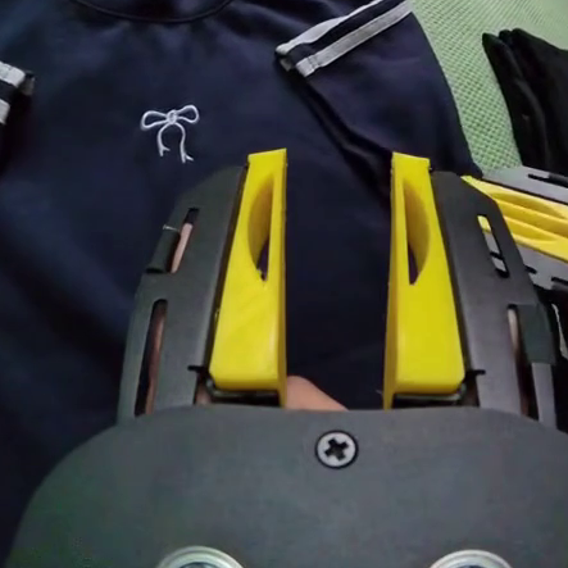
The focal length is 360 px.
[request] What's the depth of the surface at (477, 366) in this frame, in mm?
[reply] It's 67 millimetres away.
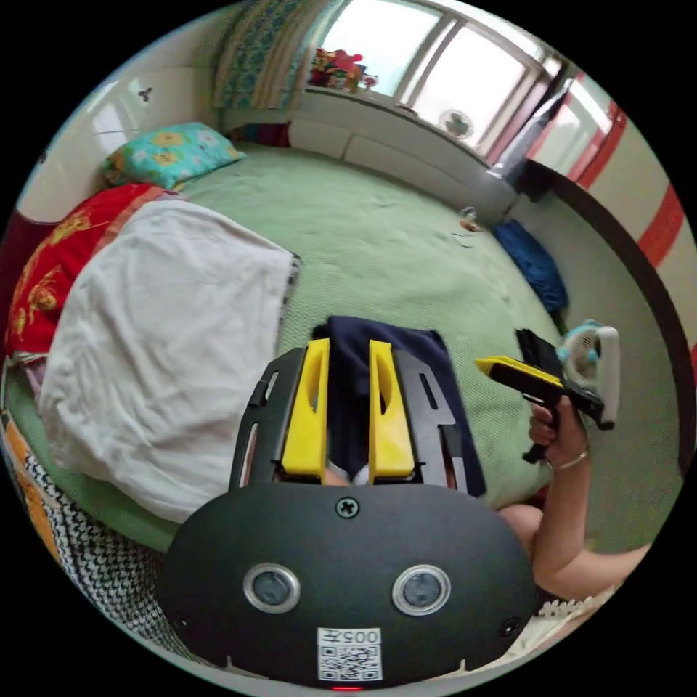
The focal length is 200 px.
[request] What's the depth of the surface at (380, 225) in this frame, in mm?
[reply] It's 561 millimetres away.
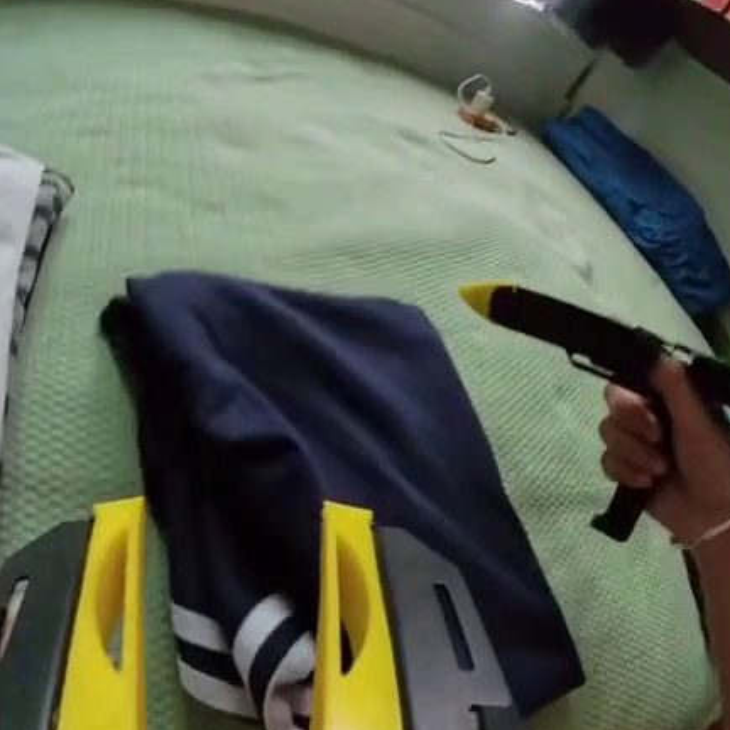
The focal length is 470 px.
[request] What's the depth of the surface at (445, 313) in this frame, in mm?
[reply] It's 469 millimetres away.
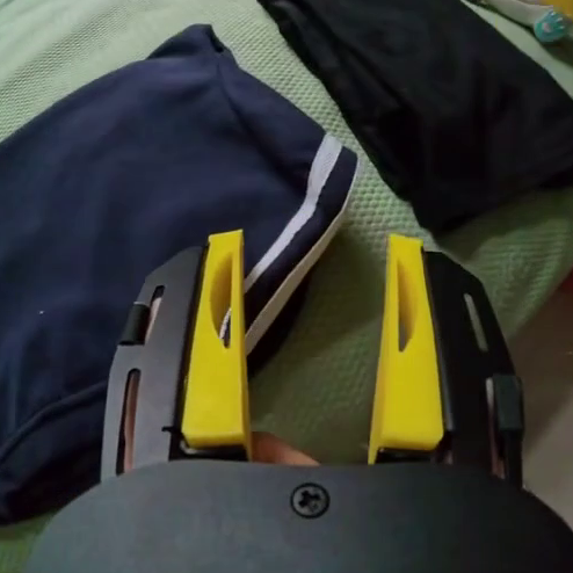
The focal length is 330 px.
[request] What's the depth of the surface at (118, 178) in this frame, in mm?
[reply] It's 226 millimetres away.
